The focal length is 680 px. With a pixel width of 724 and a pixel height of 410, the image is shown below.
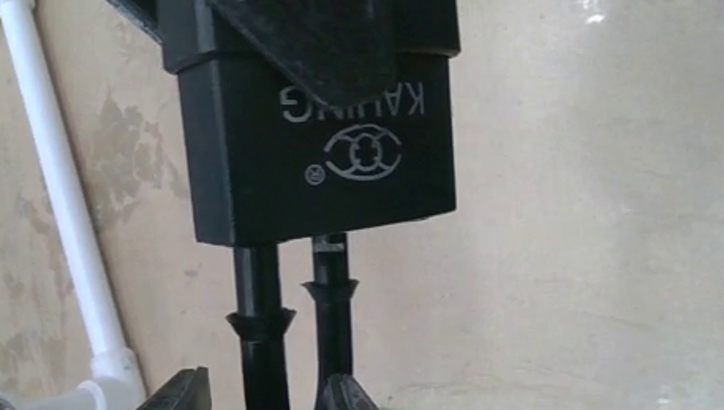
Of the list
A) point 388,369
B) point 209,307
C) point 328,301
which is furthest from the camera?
point 209,307

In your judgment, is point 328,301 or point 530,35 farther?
point 530,35

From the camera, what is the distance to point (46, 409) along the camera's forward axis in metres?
0.406

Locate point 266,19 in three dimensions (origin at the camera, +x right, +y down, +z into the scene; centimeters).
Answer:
(-1.4, -2.7, 10.3)

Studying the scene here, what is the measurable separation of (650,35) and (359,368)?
23.3 cm

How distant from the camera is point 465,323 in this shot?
1.231 feet

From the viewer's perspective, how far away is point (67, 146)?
20.76 inches

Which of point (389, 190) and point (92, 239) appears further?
point (92, 239)

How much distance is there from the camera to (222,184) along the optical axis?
0.110 meters

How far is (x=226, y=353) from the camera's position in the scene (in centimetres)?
45.6

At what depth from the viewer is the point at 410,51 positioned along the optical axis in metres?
0.127

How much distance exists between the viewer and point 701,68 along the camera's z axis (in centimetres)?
33.0

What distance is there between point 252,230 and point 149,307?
1.355 ft

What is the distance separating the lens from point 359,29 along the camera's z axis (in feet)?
0.365

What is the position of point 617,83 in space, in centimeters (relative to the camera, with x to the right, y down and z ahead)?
(12.2, -5.8, 34.6)

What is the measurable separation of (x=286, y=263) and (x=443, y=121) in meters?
0.312

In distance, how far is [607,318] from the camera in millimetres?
341

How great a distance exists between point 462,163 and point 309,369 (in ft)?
0.504

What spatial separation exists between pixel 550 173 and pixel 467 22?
0.310 ft

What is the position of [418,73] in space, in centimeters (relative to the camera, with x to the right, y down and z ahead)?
(1.0, -2.3, 12.8)

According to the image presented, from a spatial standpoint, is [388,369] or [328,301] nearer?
[328,301]

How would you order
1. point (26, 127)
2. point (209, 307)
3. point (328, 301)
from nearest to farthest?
1. point (328, 301)
2. point (209, 307)
3. point (26, 127)
